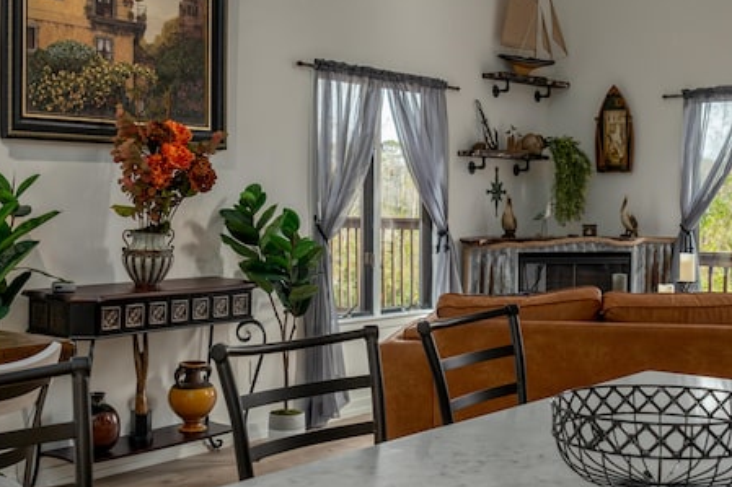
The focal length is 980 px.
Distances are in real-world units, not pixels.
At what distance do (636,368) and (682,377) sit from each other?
1.27 metres

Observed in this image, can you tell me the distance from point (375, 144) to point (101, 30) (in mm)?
2186

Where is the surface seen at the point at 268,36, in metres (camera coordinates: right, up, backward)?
(-0.57, 1.22, -5.81)

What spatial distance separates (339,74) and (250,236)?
136 cm

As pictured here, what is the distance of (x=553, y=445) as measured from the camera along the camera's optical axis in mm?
1862

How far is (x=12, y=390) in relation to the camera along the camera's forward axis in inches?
109

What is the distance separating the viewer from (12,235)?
435cm

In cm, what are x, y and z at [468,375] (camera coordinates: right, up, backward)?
(41, -53, -391)

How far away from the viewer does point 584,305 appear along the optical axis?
156 inches

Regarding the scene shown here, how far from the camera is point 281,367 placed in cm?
594

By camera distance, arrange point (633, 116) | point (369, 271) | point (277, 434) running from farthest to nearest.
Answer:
point (633, 116), point (369, 271), point (277, 434)

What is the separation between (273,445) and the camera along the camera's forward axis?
196 cm

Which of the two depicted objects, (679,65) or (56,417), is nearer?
(56,417)

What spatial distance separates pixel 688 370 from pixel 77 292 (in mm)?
2754

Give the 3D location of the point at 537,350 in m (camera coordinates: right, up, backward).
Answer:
(0.68, -0.42, -3.86)

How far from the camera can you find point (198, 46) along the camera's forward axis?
5403mm

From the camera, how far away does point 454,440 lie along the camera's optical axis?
1909mm

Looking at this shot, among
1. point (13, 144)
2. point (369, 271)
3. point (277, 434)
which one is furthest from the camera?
point (369, 271)

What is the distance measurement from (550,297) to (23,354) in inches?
78.2

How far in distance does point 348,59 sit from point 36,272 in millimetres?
2481

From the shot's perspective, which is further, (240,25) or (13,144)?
(240,25)

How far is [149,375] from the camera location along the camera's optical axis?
527 cm

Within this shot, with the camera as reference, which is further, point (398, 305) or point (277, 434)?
point (398, 305)
